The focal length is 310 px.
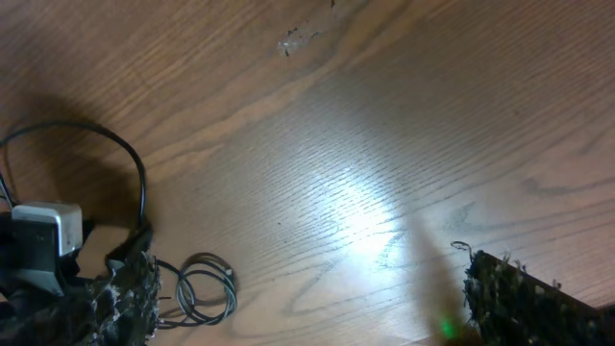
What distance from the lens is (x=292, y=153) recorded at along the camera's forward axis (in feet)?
1.024

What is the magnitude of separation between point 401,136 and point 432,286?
192 mm

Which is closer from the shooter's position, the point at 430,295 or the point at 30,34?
the point at 30,34

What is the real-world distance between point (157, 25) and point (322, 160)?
194mm

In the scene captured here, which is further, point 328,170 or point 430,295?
point 430,295

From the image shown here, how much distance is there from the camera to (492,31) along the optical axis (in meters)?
0.253

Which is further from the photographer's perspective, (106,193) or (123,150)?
(106,193)

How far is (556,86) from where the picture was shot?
0.265m

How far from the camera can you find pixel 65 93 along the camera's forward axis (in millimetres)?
308

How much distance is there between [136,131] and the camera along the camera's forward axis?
1.042 feet

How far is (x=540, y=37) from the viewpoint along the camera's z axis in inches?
9.90

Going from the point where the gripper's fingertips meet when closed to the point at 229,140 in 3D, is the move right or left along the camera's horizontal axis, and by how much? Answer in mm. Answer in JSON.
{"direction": "left", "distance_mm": 75}

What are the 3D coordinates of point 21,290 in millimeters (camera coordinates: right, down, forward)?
(-239, 101, 261)

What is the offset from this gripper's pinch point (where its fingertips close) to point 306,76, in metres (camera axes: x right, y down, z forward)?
(0.001, -0.120, 0.186)

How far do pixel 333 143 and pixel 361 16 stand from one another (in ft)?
0.371

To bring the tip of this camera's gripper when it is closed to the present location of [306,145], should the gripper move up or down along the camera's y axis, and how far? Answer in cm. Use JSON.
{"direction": "up", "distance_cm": 6.0}

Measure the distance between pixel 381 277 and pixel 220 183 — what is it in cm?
21.5

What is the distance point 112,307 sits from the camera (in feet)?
0.251

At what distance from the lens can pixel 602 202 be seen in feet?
0.997

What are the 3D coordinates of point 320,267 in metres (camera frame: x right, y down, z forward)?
(0.019, 0.114, 0.368)

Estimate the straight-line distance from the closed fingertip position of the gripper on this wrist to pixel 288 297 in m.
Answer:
0.323

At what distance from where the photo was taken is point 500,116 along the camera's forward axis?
27.9 centimetres

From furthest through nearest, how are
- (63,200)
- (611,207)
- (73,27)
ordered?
(63,200), (611,207), (73,27)

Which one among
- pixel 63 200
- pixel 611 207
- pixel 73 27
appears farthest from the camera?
pixel 63 200

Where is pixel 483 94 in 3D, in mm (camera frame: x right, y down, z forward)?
(158, -68, 273)

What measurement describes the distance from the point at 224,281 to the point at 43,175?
0.783ft

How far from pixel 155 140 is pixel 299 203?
0.163 m
